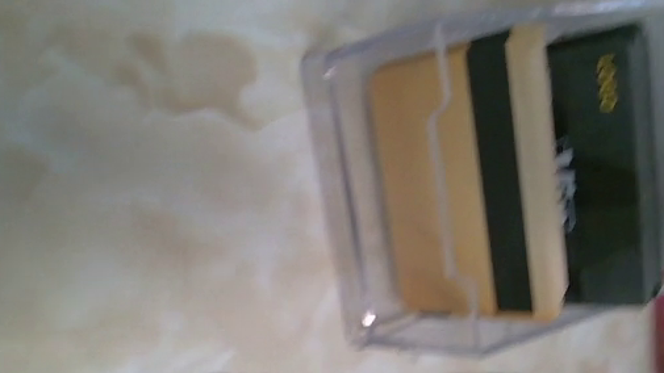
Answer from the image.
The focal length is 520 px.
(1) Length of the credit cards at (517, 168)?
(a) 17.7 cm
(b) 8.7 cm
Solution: (b)
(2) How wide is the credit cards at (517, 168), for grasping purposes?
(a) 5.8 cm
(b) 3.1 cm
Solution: (a)
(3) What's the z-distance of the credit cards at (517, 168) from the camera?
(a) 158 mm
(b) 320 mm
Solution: (a)
